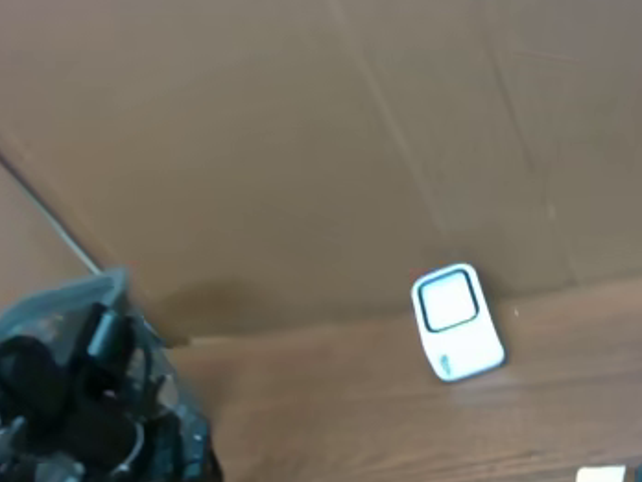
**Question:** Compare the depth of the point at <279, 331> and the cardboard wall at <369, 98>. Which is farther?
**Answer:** The point at <279, 331>

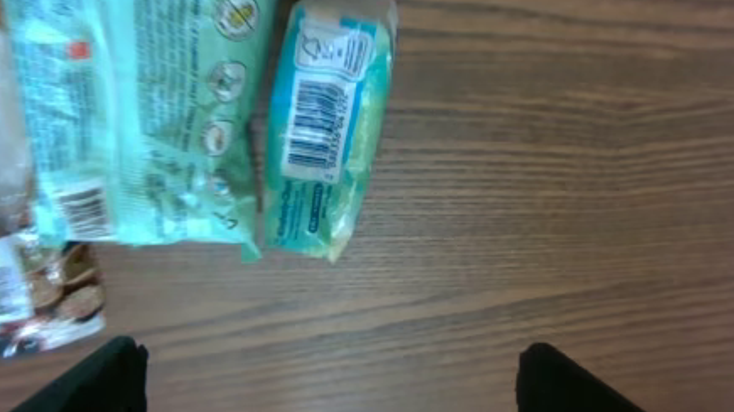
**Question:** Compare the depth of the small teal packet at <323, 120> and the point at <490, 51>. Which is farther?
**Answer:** The point at <490, 51>

